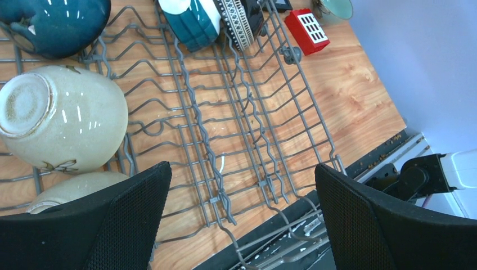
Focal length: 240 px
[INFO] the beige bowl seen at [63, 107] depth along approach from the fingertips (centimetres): 7
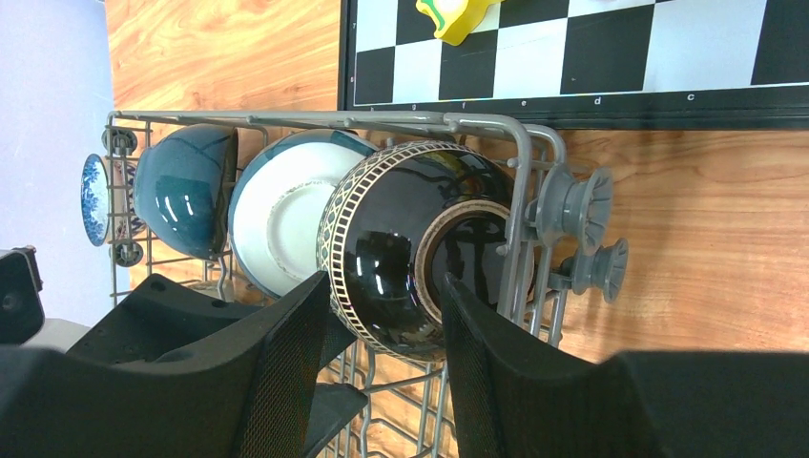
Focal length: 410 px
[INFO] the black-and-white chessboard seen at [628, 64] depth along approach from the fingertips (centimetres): 9
